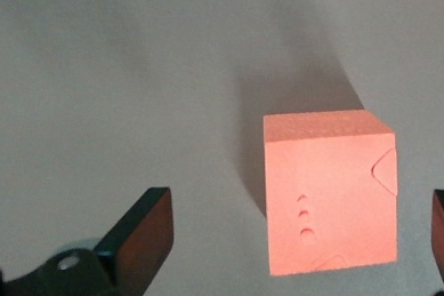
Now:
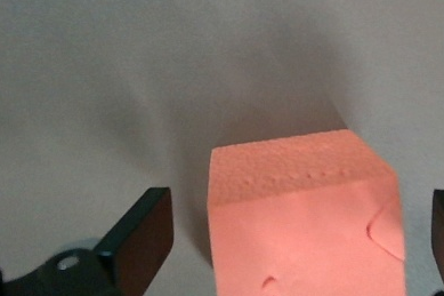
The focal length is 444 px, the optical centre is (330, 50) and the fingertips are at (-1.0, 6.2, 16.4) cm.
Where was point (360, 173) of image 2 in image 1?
[369, 131]
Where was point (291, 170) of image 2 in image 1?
[321, 128]
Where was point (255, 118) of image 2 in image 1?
[295, 95]
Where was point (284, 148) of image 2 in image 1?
[317, 117]
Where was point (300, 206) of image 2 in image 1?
[326, 147]
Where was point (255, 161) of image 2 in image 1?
[295, 123]
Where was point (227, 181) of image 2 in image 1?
[277, 131]
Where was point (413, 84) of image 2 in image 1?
[417, 80]
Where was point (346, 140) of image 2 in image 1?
[362, 115]
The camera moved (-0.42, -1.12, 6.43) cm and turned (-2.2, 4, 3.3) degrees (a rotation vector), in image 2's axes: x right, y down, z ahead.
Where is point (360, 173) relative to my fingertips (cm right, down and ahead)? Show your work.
In image 1: (369, 131)
Lens distortion: small
Corrected for the turn = (369, 131) rotated by (2.2, -4, -3.3) degrees = (342, 112)
Parallax in y = 112 − 173 = -61 px
Pixels from centre = 112 − 50 = 62 px
Depth = (focal length × move down − pixels from centre × move ahead) / parallax = (444 × (-1.12) − 62 × 6.43) / (-61) = (-497.28 − 398.66) / (-61) = -895.94 / (-61) = 14.7 cm
Right of the camera = (x − centre x) × depth / focal length = (360 − 330) × 14.7 / 444 = 1.0 cm
Down from the camera = (y − centre y) × depth / focal length = (173 − 50) × 14.7 / 444 = 4.1 cm
From the fingertips = (right, down, depth) − fingertips = (1.0, 4.1, 14.7) − (-1.0, 6.2, 16.4) = (2.0, -2.1, -1.7) cm
Between the fingers? no
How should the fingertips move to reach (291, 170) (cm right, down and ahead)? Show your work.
In image 1: (321, 128)
Lens distortion: small
Corrected for the turn = (321, 128) rotated by (2.2, -4, -3.3) degrees = (294, 112)
Parallax in y = 112 − 170 = -58 px
Pixels from centre = 112 − 50 = 62 px
Depth = (focal length × move down − pixels from centre × move ahead) / parallax = (444 × (-1.12) − 62 × 6.43) / (-58) = (-497.28 − 398.66) / (-58) = -895.94 / (-58) = 15.4 cm
Right of the camera = (x − centre x) × depth / focal length = (291 − 330) × 15.4 / 444 = -1.4 cm
Down from the camera = (y − centre y) × depth / focal length = (170 − 50) × 15.4 / 444 = 4.2 cm
From the fingertips = (right, down, depth) − fingertips = (-1.4, 4.2, 15.4) − (-1.0, 6.2, 16.4) = (-0.4, -2.0, -1.0) cm
Between the fingers? no
